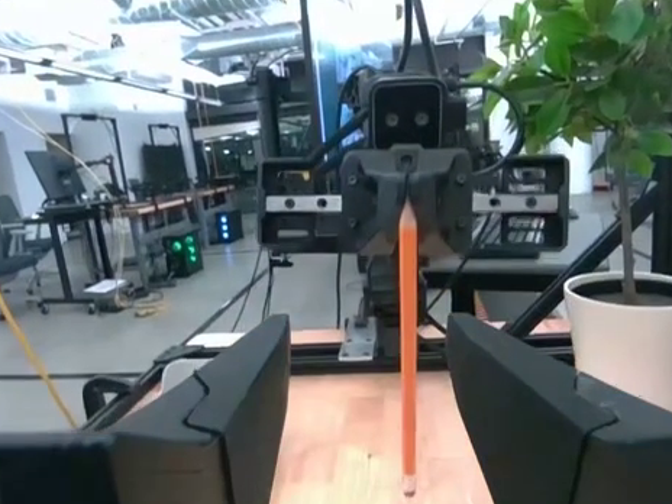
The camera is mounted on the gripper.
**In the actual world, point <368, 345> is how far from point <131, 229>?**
4.67m

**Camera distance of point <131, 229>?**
4.85m

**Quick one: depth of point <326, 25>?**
1.08m

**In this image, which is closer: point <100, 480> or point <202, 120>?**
Point <100, 480>

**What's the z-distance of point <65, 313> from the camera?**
4.25m

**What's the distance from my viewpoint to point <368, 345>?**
0.74m

